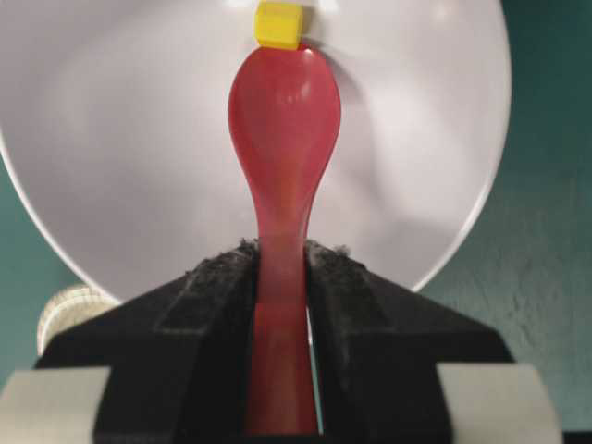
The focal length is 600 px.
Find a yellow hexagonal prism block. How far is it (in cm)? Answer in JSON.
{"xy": [276, 24], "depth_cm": 19.2}
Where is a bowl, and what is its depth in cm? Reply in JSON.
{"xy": [112, 149], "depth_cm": 20.8}
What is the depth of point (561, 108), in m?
0.219
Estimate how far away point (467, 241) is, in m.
0.244
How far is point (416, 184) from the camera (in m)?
0.200
